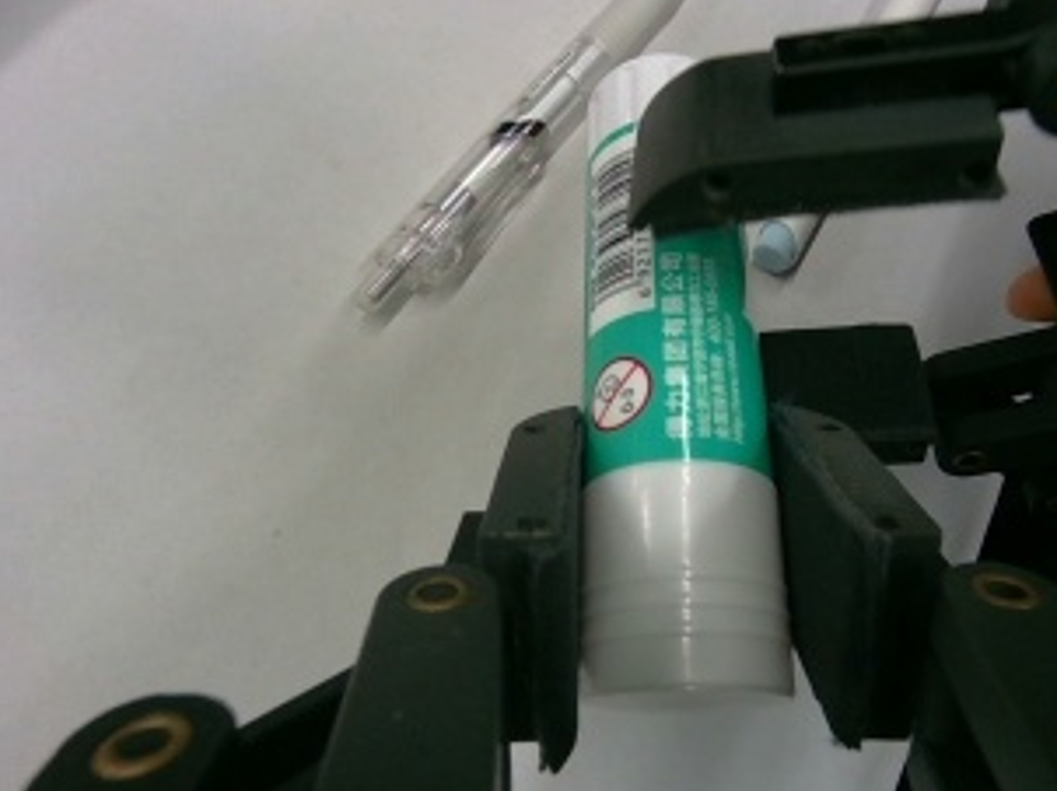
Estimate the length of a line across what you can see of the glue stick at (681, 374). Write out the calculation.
True size: about 2.0 cm
Endpoints: (586, 374), (757, 374)
Apparent size = 757 - 586 = 171 px
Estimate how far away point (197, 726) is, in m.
0.057
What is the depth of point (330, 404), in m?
0.172
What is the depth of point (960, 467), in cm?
12.5
